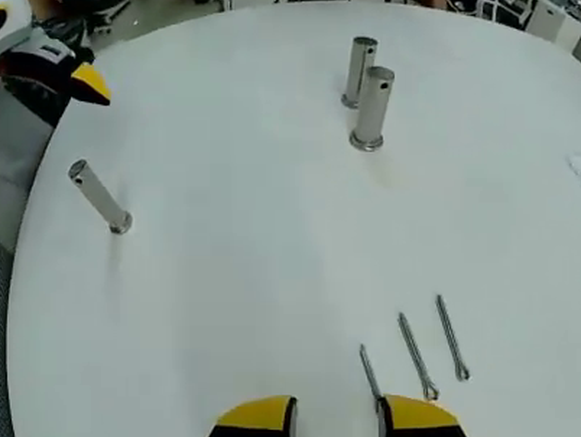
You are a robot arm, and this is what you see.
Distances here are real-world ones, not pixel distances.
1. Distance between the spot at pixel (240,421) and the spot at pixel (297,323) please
I get 0.074m.
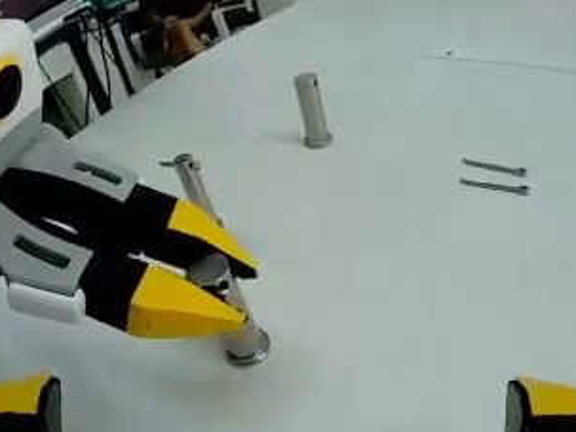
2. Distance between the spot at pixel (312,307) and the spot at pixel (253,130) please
I get 0.241m.
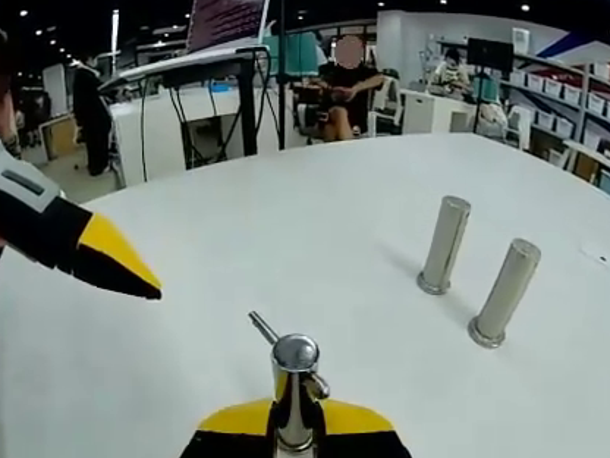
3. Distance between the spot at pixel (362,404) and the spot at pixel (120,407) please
I get 0.117m.
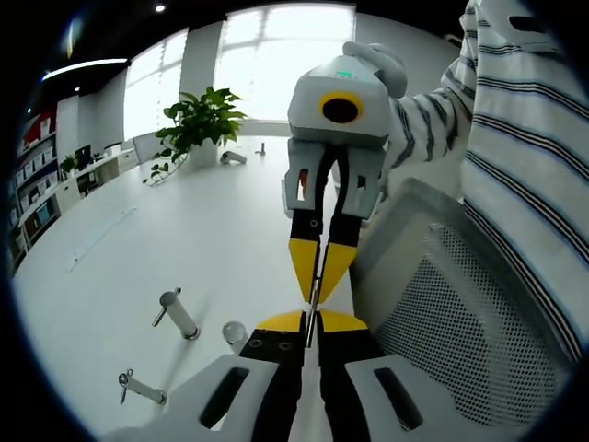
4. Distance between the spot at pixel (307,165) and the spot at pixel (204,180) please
I get 0.570m.
